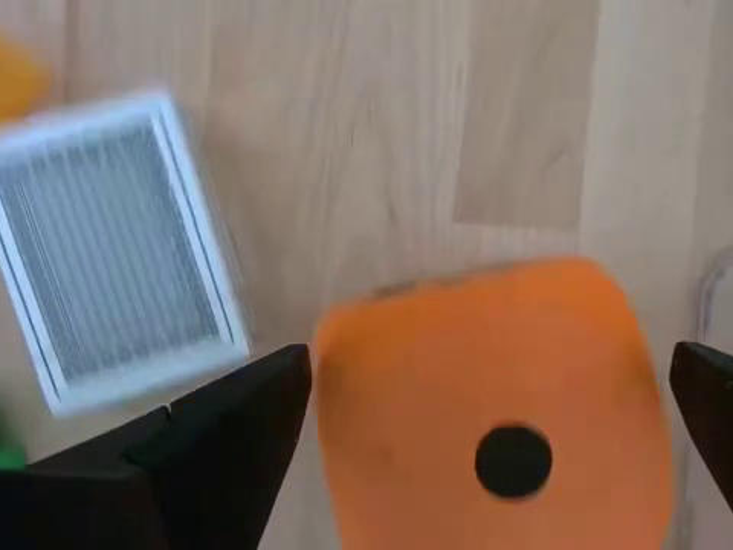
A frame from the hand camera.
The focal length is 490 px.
Q: How broad is the white card deck at (104,268)?
A: 65 millimeters
Q: Roughly how long would you say the white card deck at (104,268) is?
A: Around 93 millimeters long.
Q: Estimate how far from the lens the white card deck at (104,268) is.
A: Depth: 155 millimeters.
Q: Depth reading at the orange die at (497,413)?
A: It's 111 millimeters away.
Q: If I drew a straight line from the white card deck at (104,268) to the orange die at (497,413), how long would it be?
A: It comes to 131 millimeters.
